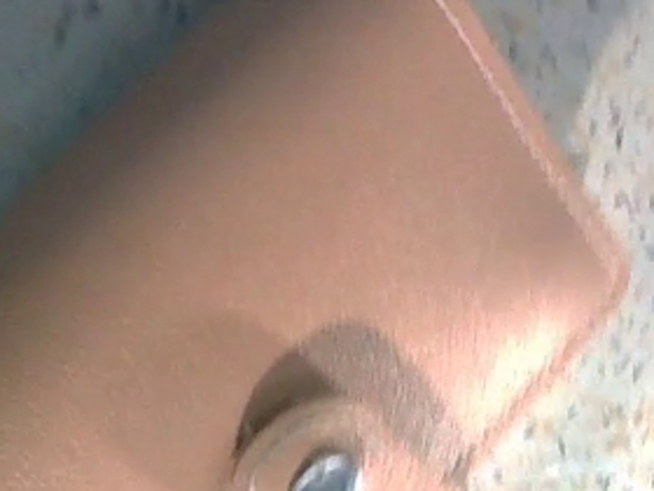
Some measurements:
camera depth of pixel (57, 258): 96 mm
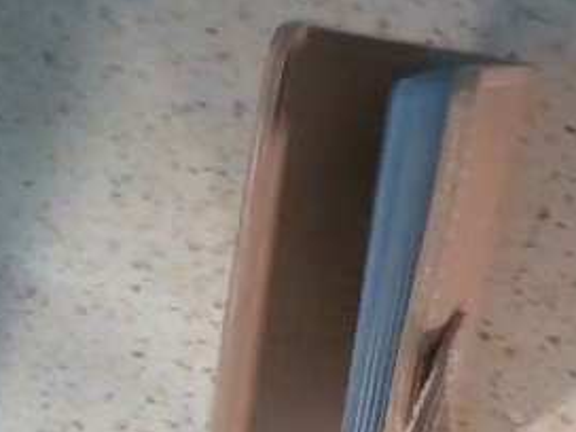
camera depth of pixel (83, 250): 261 mm
